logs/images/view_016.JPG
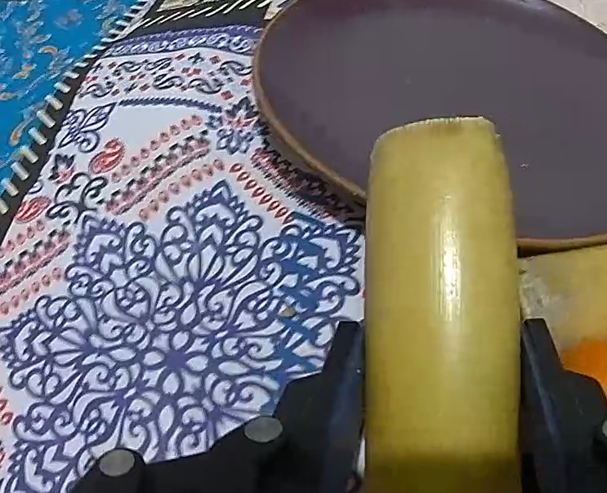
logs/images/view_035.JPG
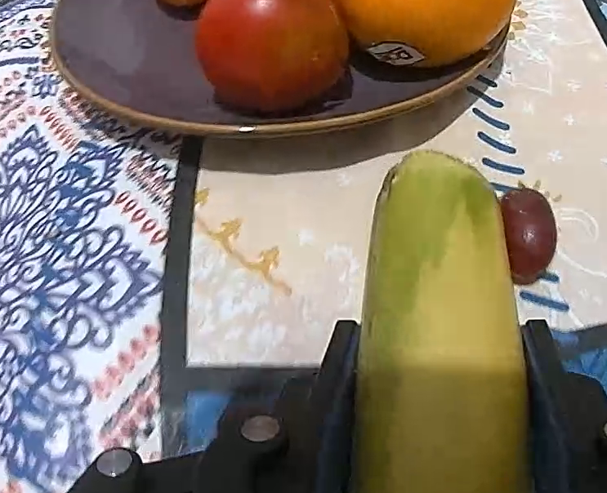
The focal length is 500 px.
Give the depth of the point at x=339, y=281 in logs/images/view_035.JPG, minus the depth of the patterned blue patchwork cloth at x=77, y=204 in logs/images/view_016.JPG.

-5cm.

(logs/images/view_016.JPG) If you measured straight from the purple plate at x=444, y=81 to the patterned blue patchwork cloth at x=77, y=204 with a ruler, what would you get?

16cm.

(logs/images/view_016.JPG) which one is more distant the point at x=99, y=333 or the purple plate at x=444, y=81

The purple plate at x=444, y=81.

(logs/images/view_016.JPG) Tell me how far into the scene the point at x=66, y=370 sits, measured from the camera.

14cm.

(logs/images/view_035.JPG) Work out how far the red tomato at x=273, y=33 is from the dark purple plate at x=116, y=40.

9cm.

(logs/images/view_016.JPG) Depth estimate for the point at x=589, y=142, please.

19cm.

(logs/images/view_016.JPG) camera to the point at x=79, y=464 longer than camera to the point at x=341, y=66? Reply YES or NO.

NO.

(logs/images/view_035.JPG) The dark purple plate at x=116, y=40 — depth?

18cm.

